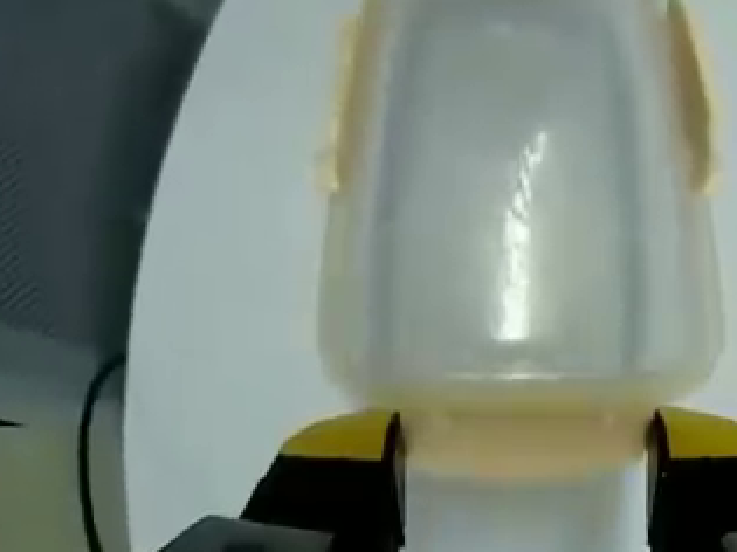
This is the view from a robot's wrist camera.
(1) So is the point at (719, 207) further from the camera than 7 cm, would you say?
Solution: Yes
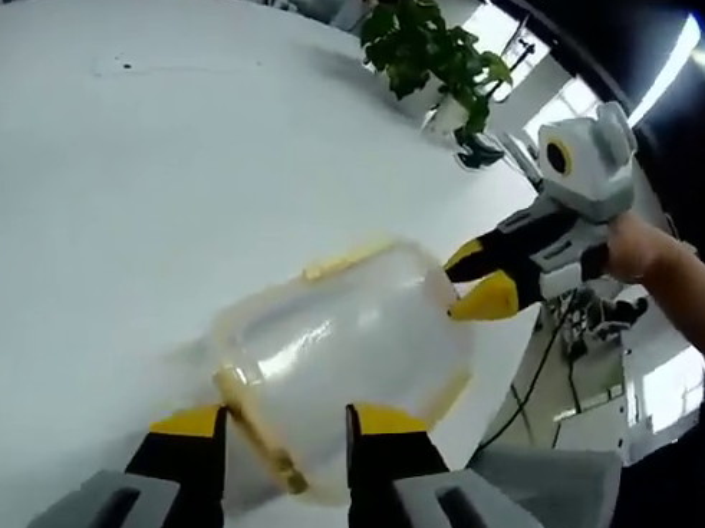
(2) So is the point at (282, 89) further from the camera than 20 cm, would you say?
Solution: Yes
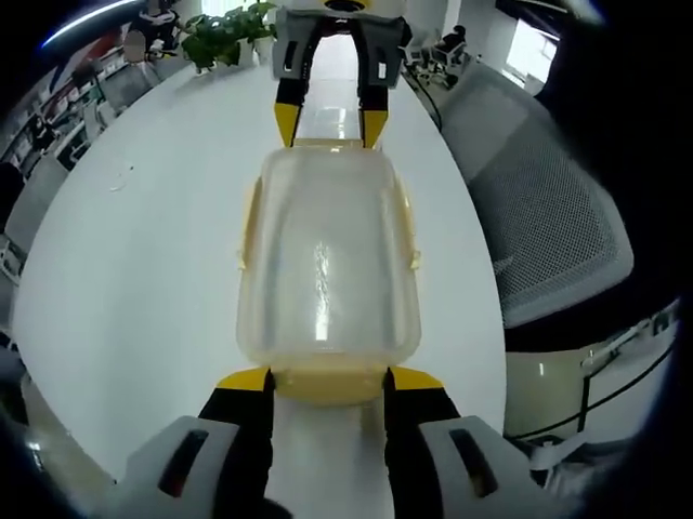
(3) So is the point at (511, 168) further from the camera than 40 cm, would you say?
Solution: No
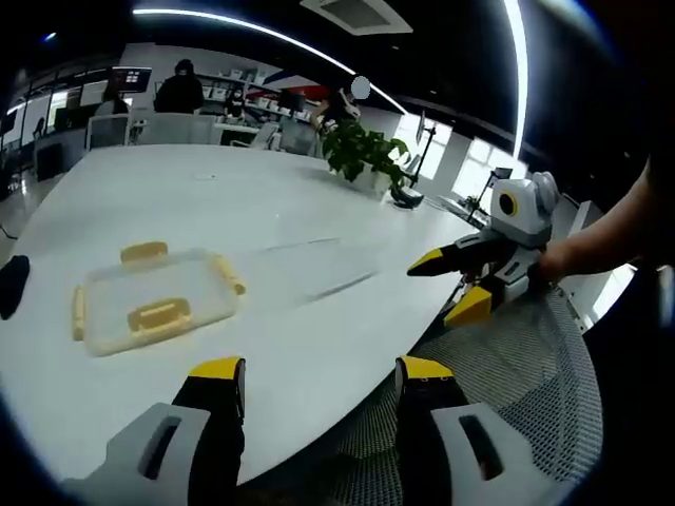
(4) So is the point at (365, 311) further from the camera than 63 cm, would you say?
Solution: No
